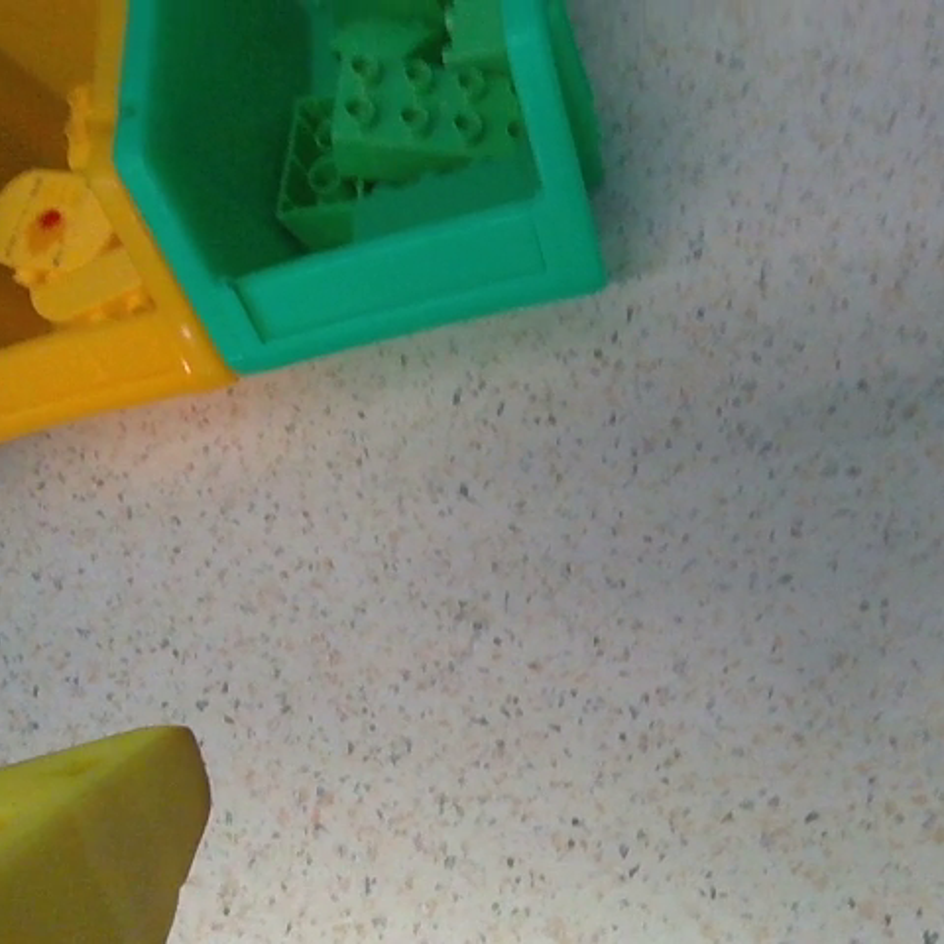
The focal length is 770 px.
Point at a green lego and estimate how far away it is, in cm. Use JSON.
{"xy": [410, 117], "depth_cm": 23.3}
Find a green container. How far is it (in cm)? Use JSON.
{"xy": [476, 227], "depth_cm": 20.8}
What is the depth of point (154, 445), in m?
0.281
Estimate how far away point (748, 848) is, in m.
0.190
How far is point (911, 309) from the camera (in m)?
0.213
